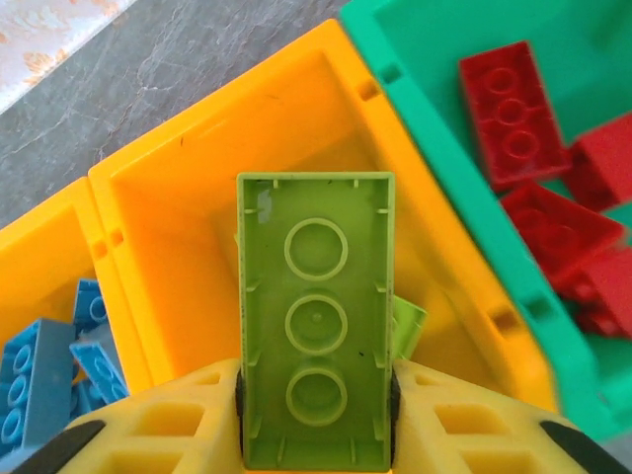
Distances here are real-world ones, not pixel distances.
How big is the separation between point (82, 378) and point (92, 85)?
0.201 m

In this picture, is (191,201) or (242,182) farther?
(191,201)

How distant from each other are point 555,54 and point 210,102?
0.170m

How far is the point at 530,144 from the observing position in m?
0.166

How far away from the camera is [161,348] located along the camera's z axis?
0.453ft

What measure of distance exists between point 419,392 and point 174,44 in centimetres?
27.3

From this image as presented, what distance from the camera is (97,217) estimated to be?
15.6cm

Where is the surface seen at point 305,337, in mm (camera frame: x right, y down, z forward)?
(-3, 23, 85)

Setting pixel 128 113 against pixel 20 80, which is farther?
pixel 20 80

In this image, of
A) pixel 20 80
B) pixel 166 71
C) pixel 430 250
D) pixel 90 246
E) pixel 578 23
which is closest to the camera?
pixel 430 250

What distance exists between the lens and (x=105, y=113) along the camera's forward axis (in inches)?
10.51

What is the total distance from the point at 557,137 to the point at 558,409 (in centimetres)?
10.9

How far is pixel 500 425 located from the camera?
6.6cm

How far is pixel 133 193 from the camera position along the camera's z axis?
0.532 feet

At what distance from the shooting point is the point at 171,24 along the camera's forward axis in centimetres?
26.4

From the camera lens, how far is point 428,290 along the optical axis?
0.191m

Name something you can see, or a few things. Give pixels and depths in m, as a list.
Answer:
- lime green lego (316, 296): 0.082 m
- green bin (434, 148): 0.125 m

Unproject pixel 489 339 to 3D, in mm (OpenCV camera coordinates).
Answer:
(54, 34, 122)
